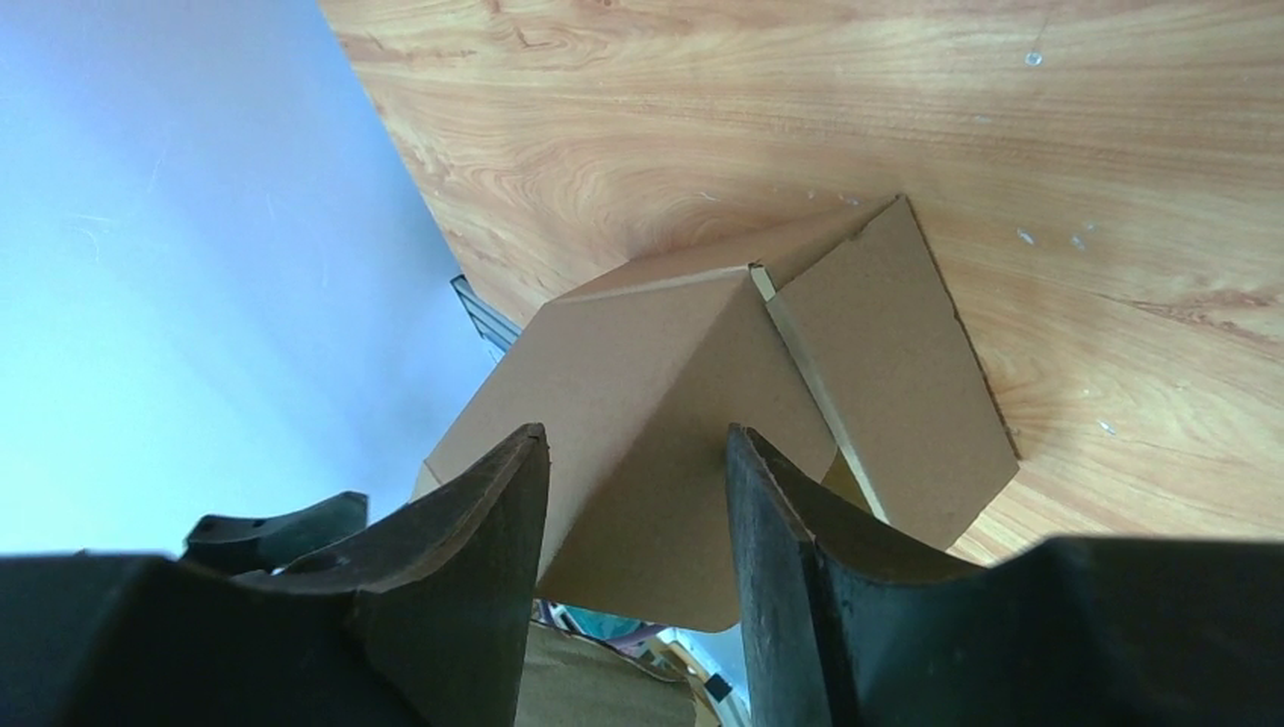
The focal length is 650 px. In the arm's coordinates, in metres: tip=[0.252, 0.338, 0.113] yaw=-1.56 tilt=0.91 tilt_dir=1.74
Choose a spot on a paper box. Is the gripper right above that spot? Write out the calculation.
Paper box: at (782, 329)
Going straight down, the gripper lands at: (609, 438)
Gap right in the picture: about 0.005 m
Gap up in the picture: about 0.006 m
Picture right, in the arm's axes = (cos(yaw), sin(yaw)) = (cos(-1.56), sin(-1.56)) = (0.011, -1.000)
Picture up, in the arm's axes = (-sin(yaw), cos(yaw)) = (1.000, 0.011)
Move = gap right * picture right + gap up * picture up = 0.005 * (0.011, -1.000) + 0.006 * (1.000, 0.011) = (0.006, -0.005) m
Target = tip + move = (0.252, 0.338) + (0.006, -0.005) = (0.258, 0.333) m
Length of the move = sqrt(0.006^2 + (-0.005)^2) = 0.008 m
Lined up (within 0.02 m)? 0.008 < 0.02, so yes
